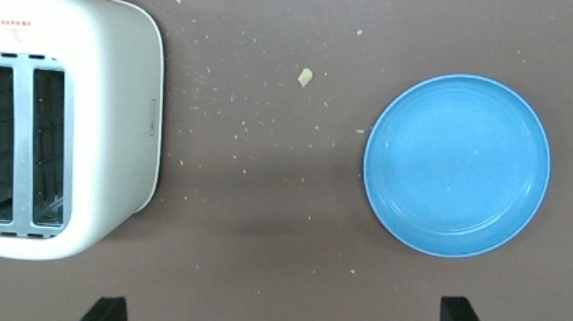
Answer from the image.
Tell me how wide the blue plate at pixel (456, 160) is. (in cm) Roughly is fine.
20 centimeters
How distant is the blue plate at pixel (456, 160) from the white toaster at pixel (55, 109) (cm)? Roughly is fine.
40 centimeters
